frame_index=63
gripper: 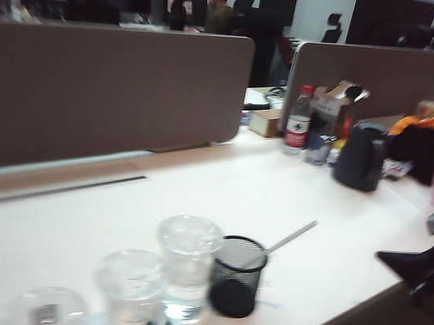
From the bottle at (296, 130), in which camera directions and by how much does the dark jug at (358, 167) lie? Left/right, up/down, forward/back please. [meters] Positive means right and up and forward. (0.13, -0.13, -0.17)
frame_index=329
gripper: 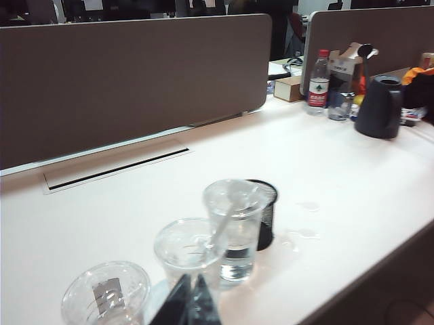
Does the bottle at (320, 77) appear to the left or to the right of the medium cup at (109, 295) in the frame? right
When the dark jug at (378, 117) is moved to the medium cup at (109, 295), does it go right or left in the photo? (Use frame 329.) left
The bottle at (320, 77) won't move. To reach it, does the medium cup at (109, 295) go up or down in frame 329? up
